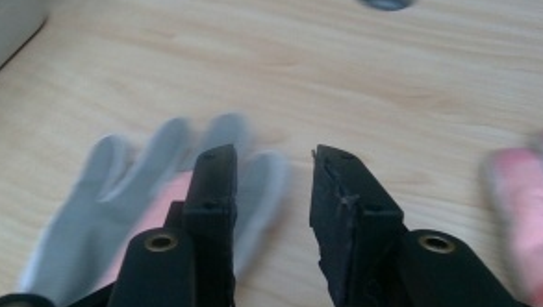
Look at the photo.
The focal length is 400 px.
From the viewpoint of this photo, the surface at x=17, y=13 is 293 millimetres away.
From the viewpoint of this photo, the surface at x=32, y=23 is 309 millimetres away.
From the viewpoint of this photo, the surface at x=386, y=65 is 292 millimetres away.
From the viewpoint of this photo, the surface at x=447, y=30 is 312 millimetres away.
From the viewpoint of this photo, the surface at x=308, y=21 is 321 millimetres away.
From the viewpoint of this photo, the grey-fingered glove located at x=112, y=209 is 197 millimetres away.
